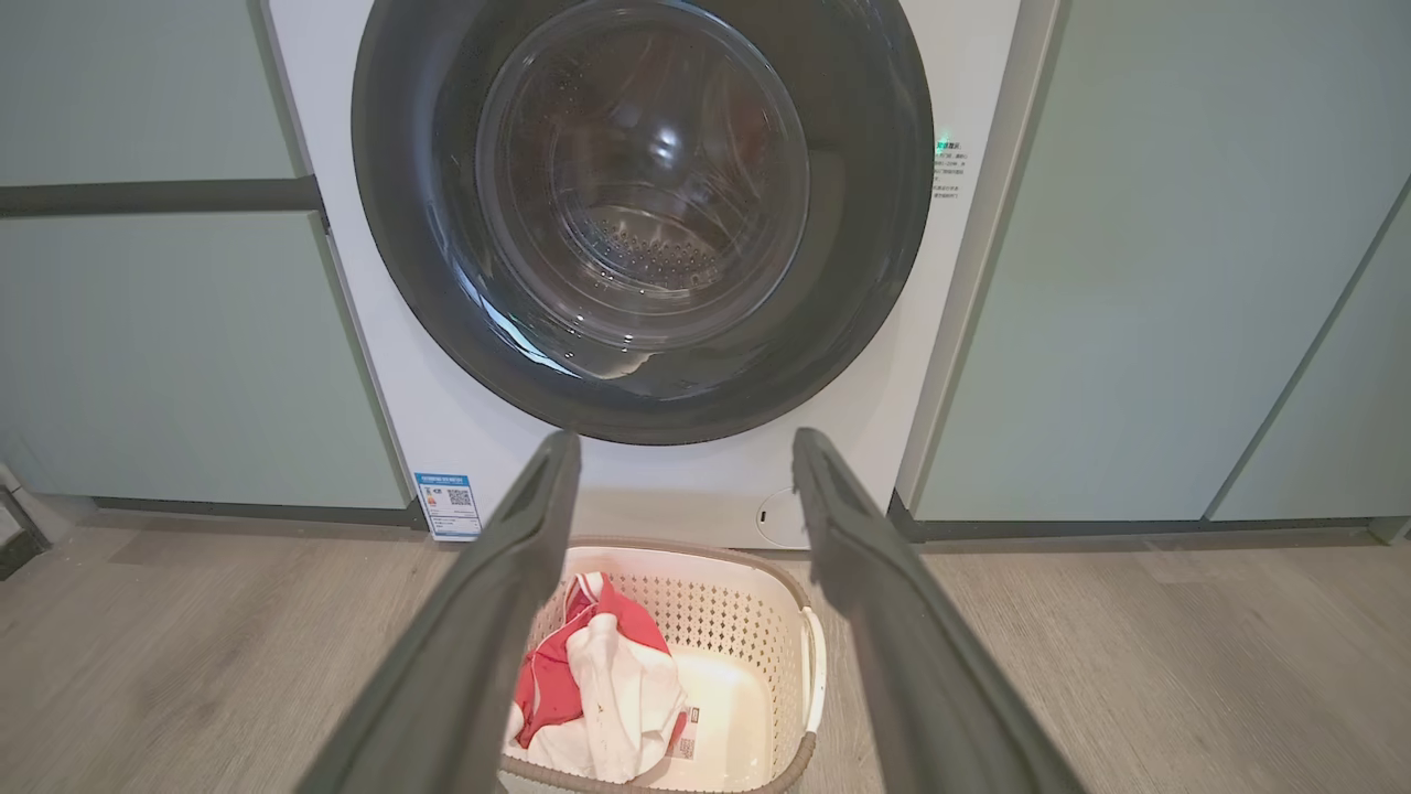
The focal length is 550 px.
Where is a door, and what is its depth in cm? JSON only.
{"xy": [646, 208], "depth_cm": 52.6}
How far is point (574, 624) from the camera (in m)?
0.519
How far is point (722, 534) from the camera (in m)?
0.721
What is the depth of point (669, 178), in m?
0.510
